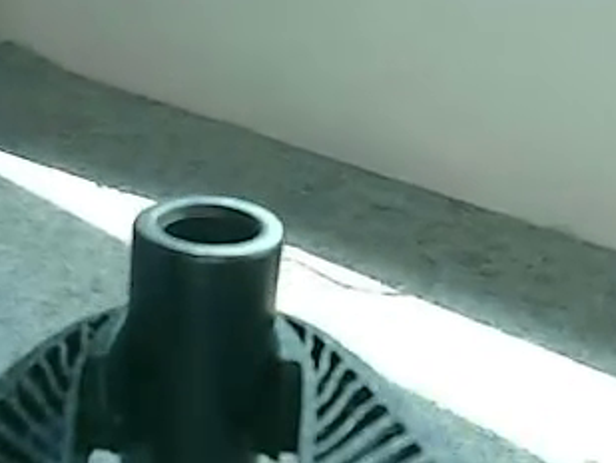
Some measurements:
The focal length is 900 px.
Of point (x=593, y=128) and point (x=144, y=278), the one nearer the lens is point (x=144, y=278).
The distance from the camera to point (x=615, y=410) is thirty-eight centimetres.
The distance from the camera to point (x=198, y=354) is eleven centimetres.
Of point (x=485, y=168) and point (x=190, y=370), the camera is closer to point (x=190, y=370).
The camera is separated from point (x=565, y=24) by forty-eight centimetres.
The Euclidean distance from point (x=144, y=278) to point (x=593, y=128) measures forty-two centimetres.
